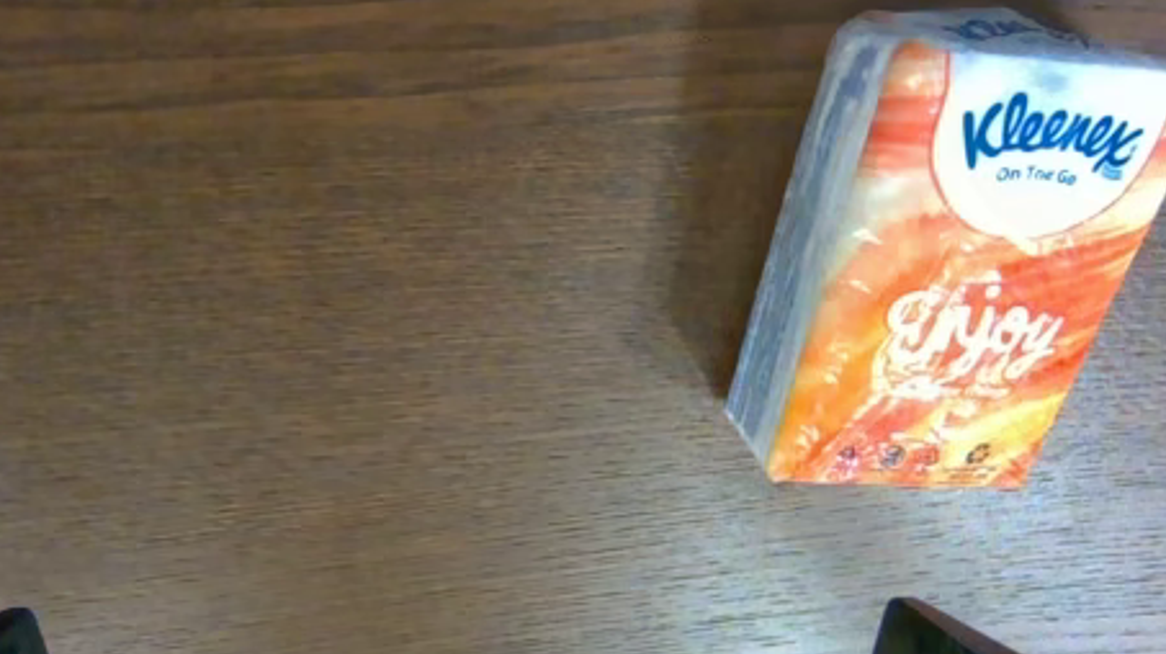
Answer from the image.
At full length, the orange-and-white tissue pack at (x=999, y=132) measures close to 76 millimetres.
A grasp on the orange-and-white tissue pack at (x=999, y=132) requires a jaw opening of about 53 millimetres.
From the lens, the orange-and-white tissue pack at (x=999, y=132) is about 118 millimetres away.
